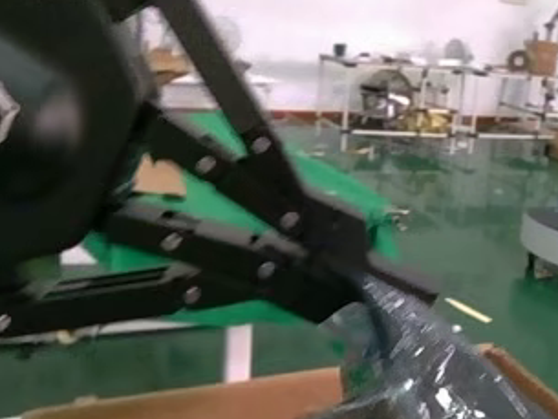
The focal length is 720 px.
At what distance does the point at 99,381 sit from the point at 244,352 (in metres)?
0.92

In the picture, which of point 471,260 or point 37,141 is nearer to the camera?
point 37,141

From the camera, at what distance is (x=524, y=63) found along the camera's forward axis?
5.96 meters

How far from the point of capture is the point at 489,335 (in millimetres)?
2544

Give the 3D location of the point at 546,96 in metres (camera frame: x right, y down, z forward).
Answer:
(2.317, -0.994, 6.014)

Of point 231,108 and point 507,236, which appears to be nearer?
point 231,108

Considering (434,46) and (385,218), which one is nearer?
(385,218)

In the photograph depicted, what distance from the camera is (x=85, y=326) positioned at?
0.21 metres

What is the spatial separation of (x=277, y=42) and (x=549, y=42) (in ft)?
7.67

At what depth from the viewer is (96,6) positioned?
194 millimetres

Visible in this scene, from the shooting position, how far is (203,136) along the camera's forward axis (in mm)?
207

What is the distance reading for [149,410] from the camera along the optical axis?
43.3 centimetres

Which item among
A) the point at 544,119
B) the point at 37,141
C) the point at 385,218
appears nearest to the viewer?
the point at 37,141

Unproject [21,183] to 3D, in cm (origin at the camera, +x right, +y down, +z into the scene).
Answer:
(-6.5, -0.6, 19.6)

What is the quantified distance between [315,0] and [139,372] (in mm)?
4803

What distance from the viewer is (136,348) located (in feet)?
7.97

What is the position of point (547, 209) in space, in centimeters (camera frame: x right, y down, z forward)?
(126.9, -0.3, 325.3)

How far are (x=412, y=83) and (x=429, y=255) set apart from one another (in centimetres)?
318.7

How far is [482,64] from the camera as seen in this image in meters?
6.58

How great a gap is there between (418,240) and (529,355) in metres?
1.27

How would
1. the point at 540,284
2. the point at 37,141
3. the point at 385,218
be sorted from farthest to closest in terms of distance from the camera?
the point at 540,284
the point at 385,218
the point at 37,141

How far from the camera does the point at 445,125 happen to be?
236.27 inches

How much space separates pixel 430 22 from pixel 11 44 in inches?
265.51
